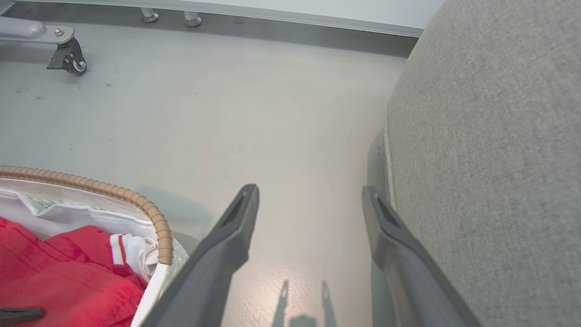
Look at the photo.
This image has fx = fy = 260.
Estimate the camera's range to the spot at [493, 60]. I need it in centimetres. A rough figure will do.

15

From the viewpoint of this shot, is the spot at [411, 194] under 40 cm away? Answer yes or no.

yes

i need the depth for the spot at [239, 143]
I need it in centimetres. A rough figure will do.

44

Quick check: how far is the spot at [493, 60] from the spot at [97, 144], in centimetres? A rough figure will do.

54

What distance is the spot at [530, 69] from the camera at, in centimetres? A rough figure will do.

13

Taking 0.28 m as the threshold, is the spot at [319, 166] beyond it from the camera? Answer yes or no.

yes

